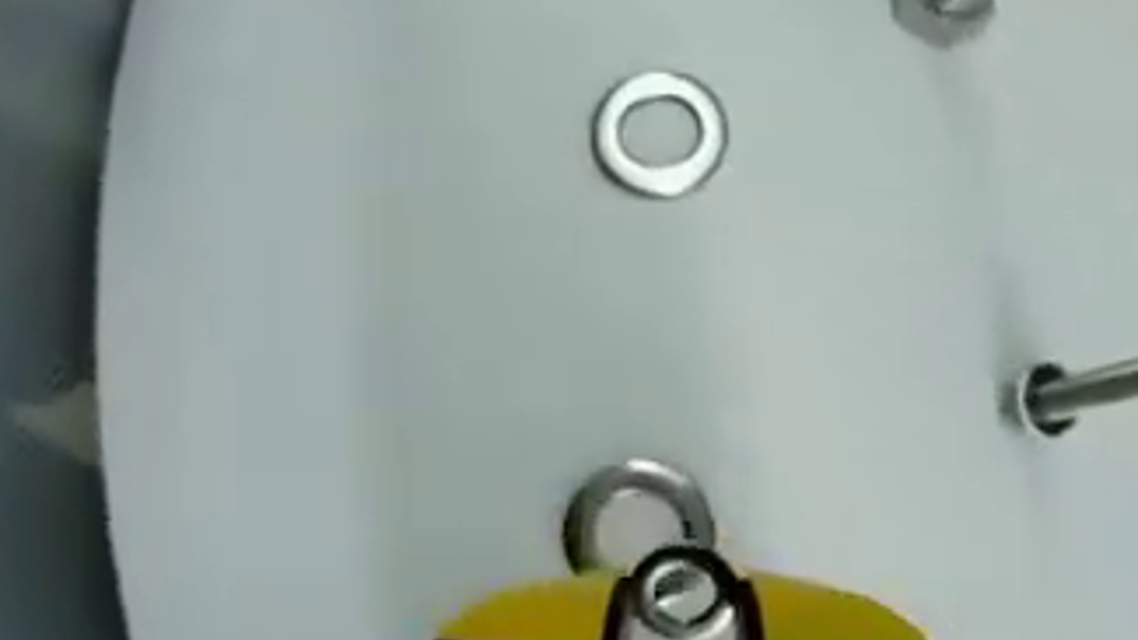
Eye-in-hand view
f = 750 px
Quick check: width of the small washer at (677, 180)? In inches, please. 1.4 inches
